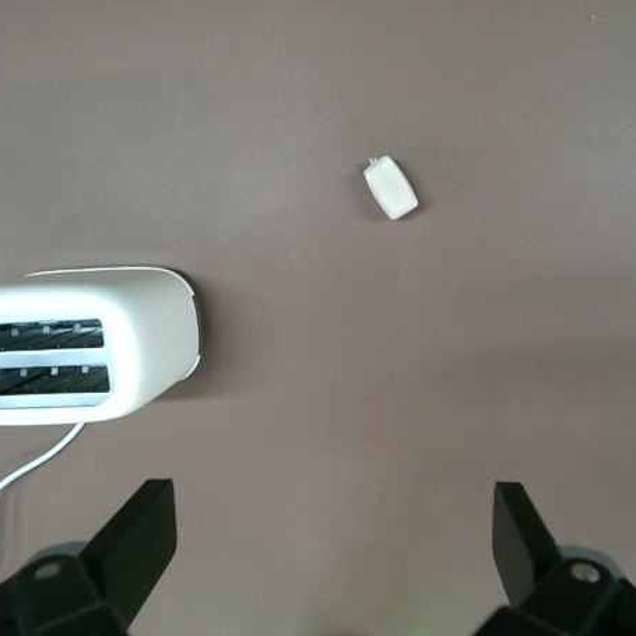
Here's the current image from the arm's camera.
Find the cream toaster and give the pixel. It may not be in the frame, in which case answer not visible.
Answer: column 58, row 345
